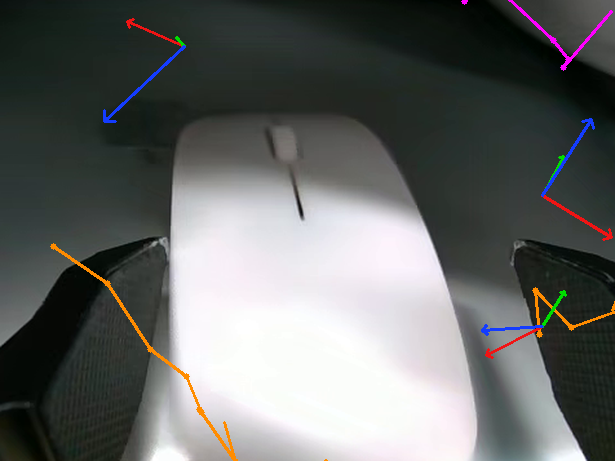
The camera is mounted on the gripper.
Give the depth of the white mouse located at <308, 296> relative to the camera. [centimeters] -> 9.4 cm
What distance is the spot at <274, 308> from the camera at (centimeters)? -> 8.9 cm
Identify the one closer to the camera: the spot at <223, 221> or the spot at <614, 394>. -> The spot at <614, 394>
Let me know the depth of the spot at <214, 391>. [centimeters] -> 7.7 cm
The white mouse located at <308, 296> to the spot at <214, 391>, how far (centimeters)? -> 2.5 cm
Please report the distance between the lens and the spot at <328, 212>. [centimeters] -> 10.7 cm
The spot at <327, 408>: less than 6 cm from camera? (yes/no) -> No
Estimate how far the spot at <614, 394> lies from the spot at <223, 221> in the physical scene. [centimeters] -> 7.2 cm
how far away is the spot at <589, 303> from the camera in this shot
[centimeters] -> 7.8 cm
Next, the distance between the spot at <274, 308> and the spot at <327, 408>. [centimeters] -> 1.9 cm
